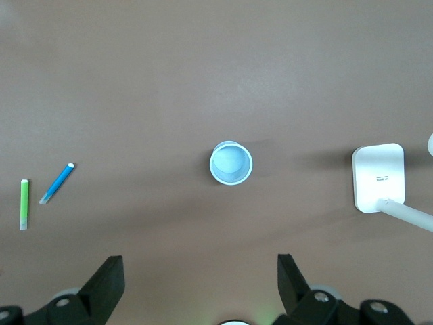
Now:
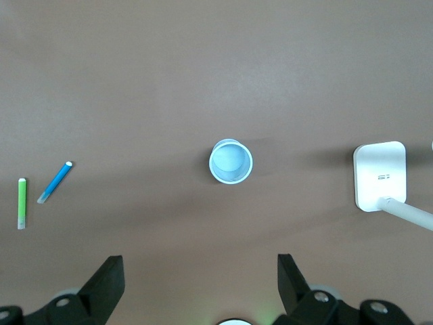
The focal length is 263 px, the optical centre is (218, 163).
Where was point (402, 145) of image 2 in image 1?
[401, 147]
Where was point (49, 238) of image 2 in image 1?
[51, 239]
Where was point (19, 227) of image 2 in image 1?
[21, 228]
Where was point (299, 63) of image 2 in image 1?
[298, 66]
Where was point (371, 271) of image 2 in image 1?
[371, 272]
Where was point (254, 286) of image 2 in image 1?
[254, 287]
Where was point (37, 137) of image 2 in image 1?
[40, 139]
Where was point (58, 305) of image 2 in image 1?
on the gripper
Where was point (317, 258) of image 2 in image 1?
[317, 259]
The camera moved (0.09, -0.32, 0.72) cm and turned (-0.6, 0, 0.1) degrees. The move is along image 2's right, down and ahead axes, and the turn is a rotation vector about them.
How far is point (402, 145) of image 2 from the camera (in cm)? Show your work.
In image 1: (401, 147)
Lens distortion: small
Corrected for the turn = (401, 147) rotated by (0.6, 0, -0.1) degrees = (401, 144)
Shift in x = 401 − 402 = -1 px, too small to triangulate
Depth by eye ≈ 62.7 cm
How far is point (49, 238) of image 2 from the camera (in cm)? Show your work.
In image 1: (51, 239)
Lens distortion: small
Corrected for the turn = (51, 239) rotated by (0.6, 0, -0.1) degrees = (52, 236)
Shift in x = 52 − 49 = 3 px, too small to triangulate
Depth by eye ≈ 68.0 cm
